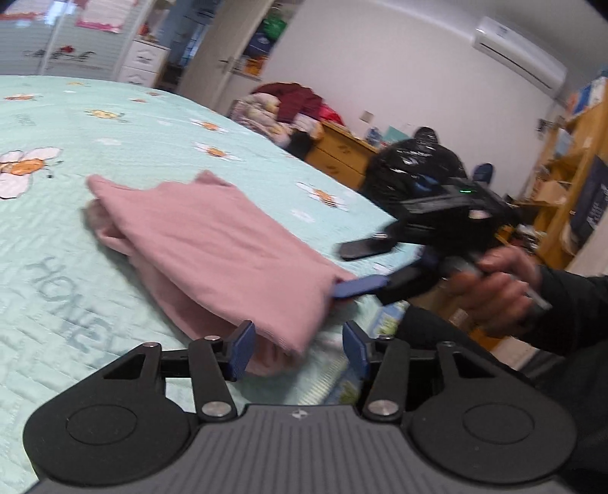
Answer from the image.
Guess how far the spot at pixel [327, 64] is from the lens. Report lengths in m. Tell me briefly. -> The camera is separated from the spot at pixel [327, 64] by 2.088 metres.
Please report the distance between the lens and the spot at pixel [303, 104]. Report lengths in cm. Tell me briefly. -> The distance from the camera to the spot at pixel [303, 104] is 170.9 centimetres.
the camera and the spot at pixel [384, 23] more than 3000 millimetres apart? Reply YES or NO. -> NO.
